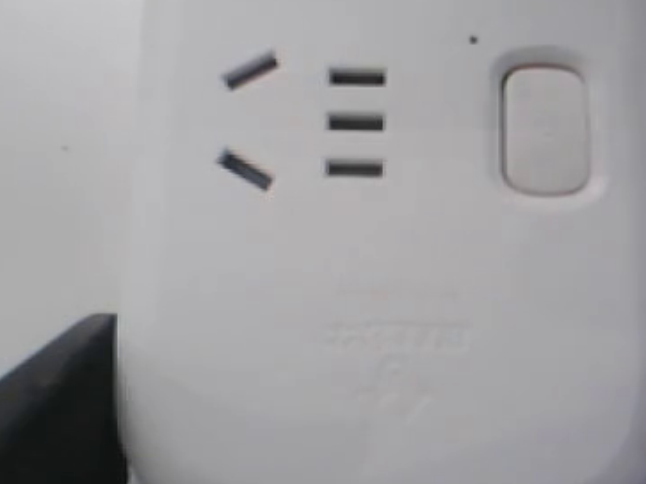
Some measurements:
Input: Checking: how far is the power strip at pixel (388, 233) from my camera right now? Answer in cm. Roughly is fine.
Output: 11 cm
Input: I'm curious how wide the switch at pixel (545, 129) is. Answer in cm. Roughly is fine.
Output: 1 cm
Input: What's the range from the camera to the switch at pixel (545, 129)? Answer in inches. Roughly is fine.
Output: 4 in
